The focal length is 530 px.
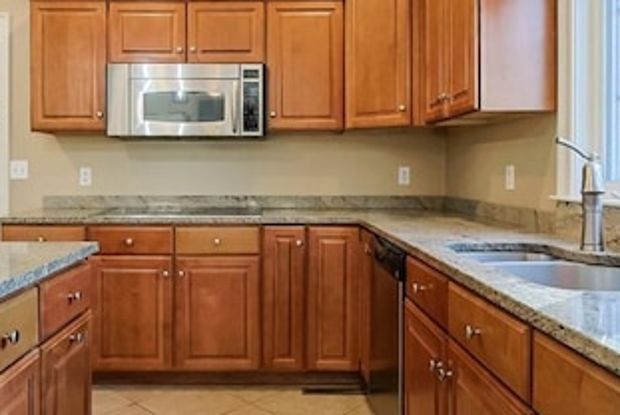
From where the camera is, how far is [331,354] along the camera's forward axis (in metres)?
2.93

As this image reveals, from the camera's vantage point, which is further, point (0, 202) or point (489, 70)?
point (0, 202)

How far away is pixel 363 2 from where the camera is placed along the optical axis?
2.93 meters

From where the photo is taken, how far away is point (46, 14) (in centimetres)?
292

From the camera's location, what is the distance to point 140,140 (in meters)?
3.32

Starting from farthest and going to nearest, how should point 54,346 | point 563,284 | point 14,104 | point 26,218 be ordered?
point 14,104, point 26,218, point 563,284, point 54,346

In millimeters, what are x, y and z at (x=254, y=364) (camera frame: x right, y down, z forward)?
(-312, 825, 2894)

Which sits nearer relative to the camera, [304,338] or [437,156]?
[304,338]

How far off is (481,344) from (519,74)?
1241 mm

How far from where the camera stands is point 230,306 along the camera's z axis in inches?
113

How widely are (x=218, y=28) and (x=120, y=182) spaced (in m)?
1.17

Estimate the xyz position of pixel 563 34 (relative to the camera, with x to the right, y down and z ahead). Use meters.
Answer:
(0.95, -0.66, 2.08)

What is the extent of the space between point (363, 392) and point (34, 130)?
2.39 meters

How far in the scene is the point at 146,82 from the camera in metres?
2.97

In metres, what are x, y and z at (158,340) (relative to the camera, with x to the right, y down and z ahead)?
(-0.82, 0.70, 2.82)

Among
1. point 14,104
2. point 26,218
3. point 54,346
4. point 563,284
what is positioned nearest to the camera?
point 54,346

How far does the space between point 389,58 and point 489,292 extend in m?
1.96

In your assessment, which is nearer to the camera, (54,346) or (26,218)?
(54,346)

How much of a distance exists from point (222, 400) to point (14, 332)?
173 centimetres

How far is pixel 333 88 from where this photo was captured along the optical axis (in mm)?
3131

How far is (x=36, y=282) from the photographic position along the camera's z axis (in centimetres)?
129

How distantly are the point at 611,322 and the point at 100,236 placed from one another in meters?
2.43

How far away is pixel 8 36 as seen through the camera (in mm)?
3194
